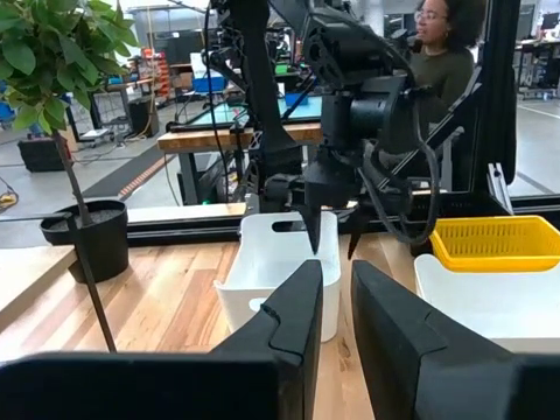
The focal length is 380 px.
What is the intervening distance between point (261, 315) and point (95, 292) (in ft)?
1.311

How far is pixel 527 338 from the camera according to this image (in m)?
0.288

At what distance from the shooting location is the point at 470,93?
0.568 meters

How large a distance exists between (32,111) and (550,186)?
10.450 feet

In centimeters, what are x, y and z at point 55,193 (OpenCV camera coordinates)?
(-203.5, -15.3, 356.8)

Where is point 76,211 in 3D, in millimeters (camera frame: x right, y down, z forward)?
(-317, 3, 613)

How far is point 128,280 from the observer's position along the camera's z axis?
599mm

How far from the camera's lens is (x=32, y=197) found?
3484 mm

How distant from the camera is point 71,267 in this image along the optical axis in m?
0.611

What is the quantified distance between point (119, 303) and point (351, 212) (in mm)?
379

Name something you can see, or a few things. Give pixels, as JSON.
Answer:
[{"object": "person", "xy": [434, 53]}]

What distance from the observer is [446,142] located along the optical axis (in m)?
0.622

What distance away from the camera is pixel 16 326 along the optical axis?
0.522 metres

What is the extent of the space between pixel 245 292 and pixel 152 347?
147 millimetres

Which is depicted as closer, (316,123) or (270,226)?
(270,226)

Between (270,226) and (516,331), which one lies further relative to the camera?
(270,226)

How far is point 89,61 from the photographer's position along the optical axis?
0.470 metres

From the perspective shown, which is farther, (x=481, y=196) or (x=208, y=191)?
(x=208, y=191)
